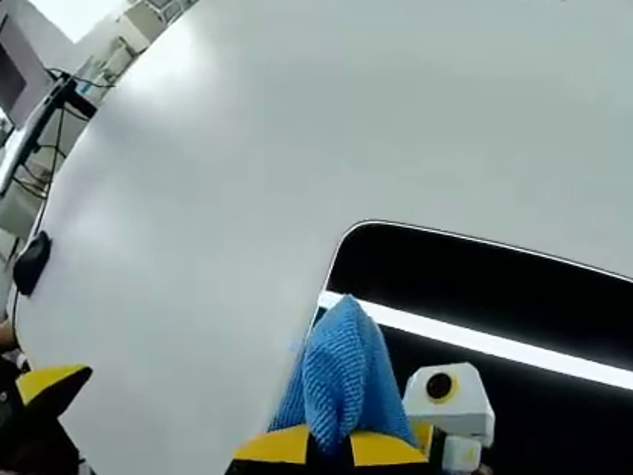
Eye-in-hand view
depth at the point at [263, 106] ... 24.3 centimetres.
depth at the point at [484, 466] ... 9.1 centimetres.
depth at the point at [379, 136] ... 18.6 centimetres.
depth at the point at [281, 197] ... 19.2 centimetres.
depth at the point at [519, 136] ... 15.4 centimetres.
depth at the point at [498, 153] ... 15.4 centimetres.
